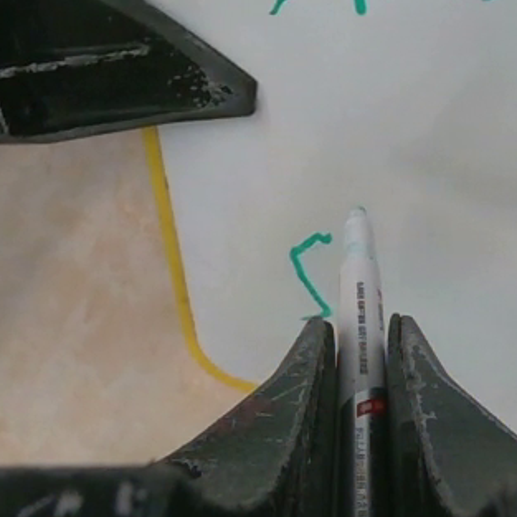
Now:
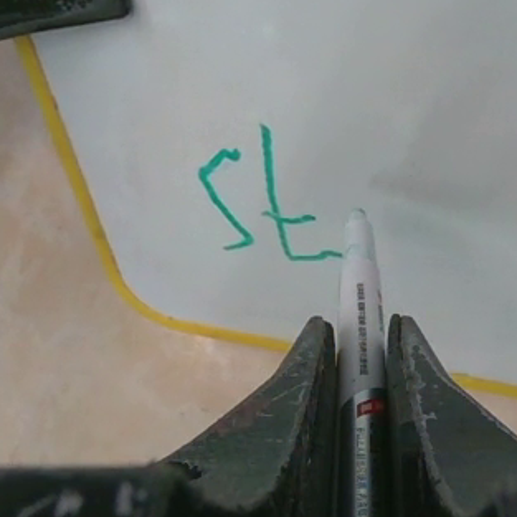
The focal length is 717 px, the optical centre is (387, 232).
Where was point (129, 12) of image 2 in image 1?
[254, 112]
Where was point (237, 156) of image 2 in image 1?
[328, 239]
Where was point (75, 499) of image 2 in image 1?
on the gripper
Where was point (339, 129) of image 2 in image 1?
[424, 222]
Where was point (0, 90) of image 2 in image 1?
[73, 151]
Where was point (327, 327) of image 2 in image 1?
on the gripper
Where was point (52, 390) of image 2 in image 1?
[110, 436]
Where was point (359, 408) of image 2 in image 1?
on the gripper
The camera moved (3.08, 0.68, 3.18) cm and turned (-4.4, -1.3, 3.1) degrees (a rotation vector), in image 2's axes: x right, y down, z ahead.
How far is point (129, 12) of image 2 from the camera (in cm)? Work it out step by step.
Same point in image 1: (254, 112)
Lens distortion: small
Corrected for the turn = (254, 112) rotated by (4.4, 1.3, -3.1) degrees = (261, 62)
Shift in x = 261 - 129 = 132 px
Pixels from centre = 261 - 387 = -126 px
Depth = (focal length · move right - pixels from centre · move ahead) / shift = (717 · 3.08 - (-126) · 3.18) / 132 = (2208.36 - (-400.68)) / 132 = 2609.04 / 132 = 19.8 cm
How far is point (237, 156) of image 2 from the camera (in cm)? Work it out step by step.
Same point in image 1: (328, 239)
Lens distortion: small
Corrected for the turn = (328, 239) rotated by (4.4, 1.3, -3.1) degrees = (343, 187)
Shift in x = 343 - 237 = 106 px
Pixels from centre = 343 - 387 = -44 px
Depth = (focal length · move right - pixels from centre · move ahead) / shift = (717 · 3.08 - (-44) · 3.18) / 106 = (2208.36 - (-139.92)) / 106 = 2348.28 / 106 = 22.2 cm
